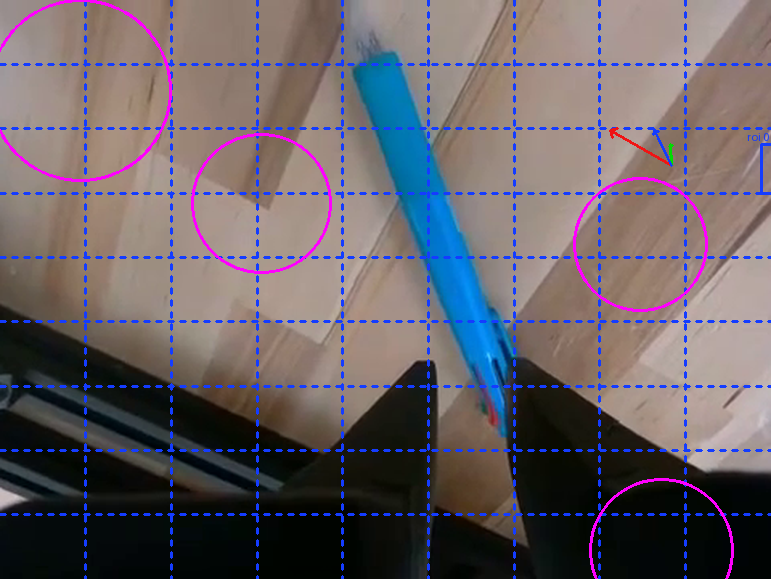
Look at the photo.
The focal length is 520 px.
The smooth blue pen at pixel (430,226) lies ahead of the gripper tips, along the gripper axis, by 0.053 metres.
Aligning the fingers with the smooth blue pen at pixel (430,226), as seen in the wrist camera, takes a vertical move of 0.020 metres up.
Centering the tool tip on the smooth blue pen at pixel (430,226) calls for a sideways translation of 0.008 metres to the left.
